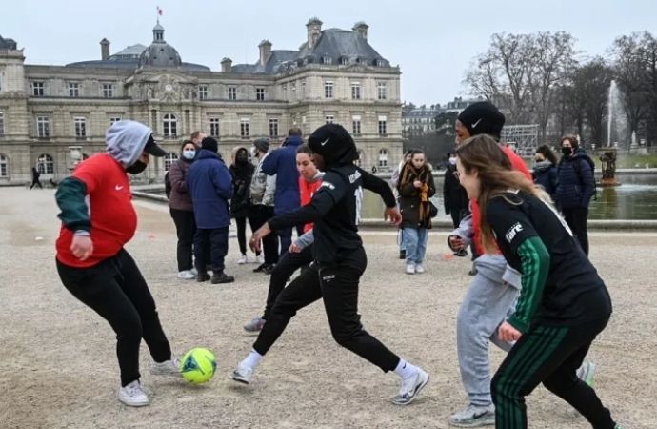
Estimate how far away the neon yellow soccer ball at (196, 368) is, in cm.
495.7
